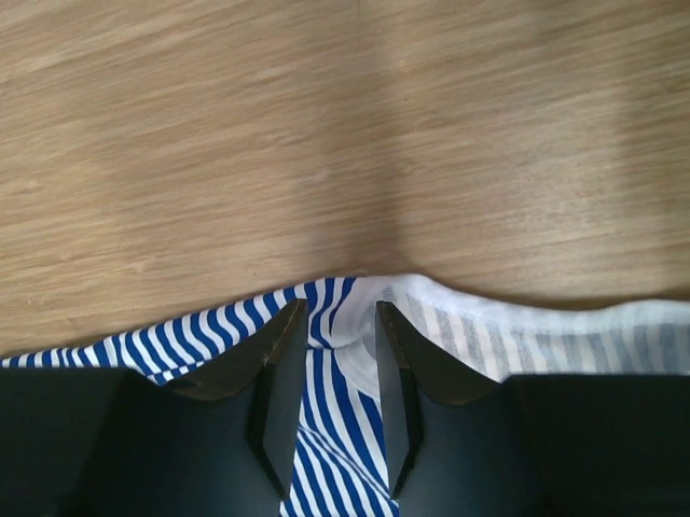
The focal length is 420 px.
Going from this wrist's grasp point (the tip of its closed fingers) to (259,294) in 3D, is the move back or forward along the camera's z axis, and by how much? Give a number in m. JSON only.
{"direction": "forward", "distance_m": 0.035}

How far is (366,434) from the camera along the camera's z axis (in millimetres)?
191

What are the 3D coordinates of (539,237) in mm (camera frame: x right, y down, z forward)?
(71, -8, 155)

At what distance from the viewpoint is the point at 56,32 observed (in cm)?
16.0

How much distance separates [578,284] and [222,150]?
0.146 meters

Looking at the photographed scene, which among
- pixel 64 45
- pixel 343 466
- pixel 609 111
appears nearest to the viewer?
pixel 609 111

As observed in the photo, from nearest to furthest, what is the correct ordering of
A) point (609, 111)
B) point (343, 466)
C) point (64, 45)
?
point (609, 111) < point (64, 45) < point (343, 466)

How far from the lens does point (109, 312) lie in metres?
0.203

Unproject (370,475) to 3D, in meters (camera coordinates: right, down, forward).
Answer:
(0.011, 0.104, 0.201)

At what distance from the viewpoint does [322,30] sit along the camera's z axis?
5.68 inches

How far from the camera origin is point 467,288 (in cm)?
16.7

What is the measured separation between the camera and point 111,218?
184 millimetres

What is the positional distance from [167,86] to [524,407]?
17.0cm

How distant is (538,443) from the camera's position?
0.031 meters

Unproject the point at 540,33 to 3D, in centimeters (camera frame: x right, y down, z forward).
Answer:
(6.2, -7.2, 13.4)

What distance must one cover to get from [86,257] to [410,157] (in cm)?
15.3

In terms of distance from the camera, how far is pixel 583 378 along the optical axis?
35 millimetres

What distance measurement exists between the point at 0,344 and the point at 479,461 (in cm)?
27.0

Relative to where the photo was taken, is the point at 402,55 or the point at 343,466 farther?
the point at 343,466

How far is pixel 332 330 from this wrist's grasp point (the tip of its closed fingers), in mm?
28

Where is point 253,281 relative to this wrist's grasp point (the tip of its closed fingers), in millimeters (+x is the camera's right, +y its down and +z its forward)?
(-37, -8, 33)

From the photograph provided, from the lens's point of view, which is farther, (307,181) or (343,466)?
(343,466)

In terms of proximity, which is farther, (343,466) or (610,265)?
(343,466)

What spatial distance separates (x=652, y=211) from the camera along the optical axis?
0.146 metres

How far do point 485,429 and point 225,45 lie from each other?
15.6 cm

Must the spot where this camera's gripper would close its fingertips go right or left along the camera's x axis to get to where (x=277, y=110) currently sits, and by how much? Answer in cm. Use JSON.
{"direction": "left", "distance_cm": 2.3}

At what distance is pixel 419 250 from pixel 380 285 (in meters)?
0.021
